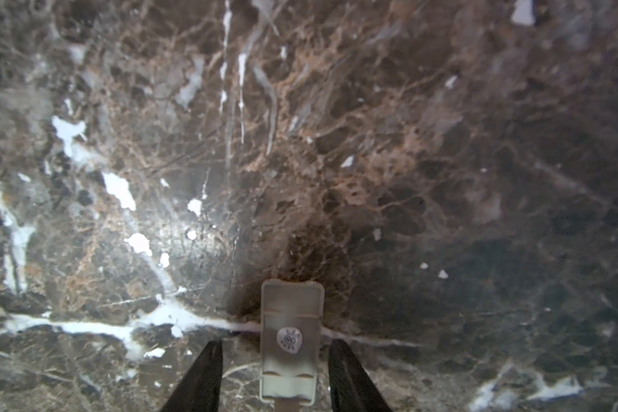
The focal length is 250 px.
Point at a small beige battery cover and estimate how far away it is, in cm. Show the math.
Pixel: (293, 302)
Edges: (260, 351), (318, 354)
Size in pixels = √((318 − 260)² + (354 − 351)²) = 58 px
Actual size ≈ 2.2 cm
Depth = focal length × actual size ÷ size in pixels = 250 × 2.2 ÷ 58 = 9.5 cm
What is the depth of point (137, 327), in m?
0.109
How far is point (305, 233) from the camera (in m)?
0.093
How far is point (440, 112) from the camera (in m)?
0.080
